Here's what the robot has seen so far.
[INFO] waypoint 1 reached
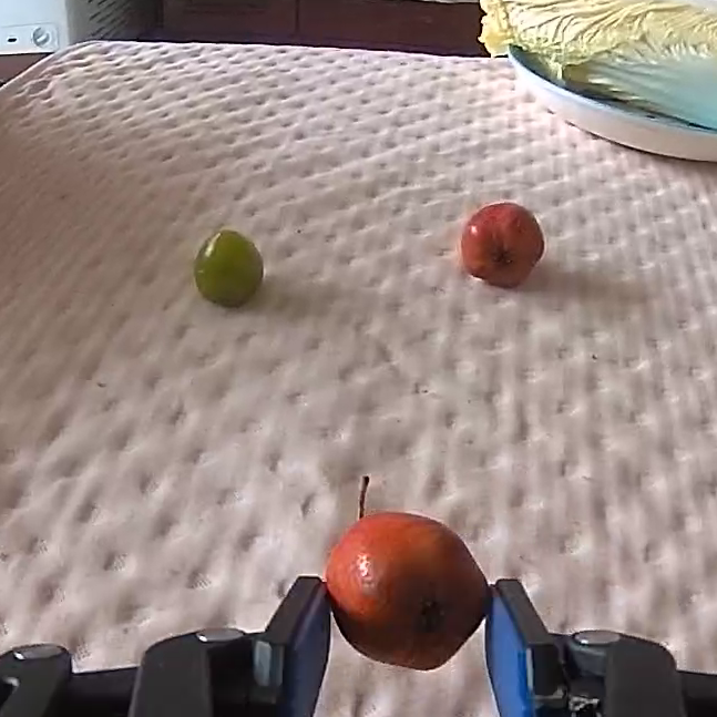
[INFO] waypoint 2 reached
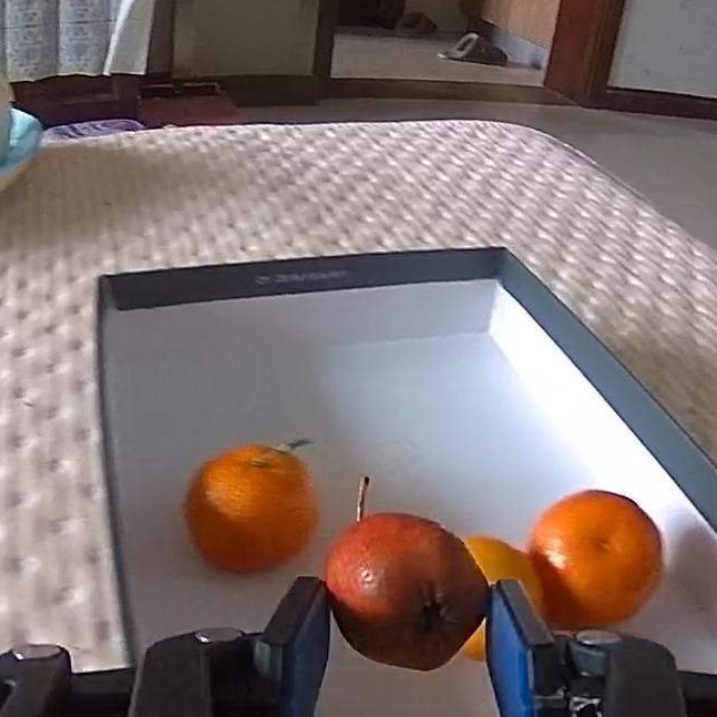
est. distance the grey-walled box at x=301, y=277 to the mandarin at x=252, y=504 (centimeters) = 12.8
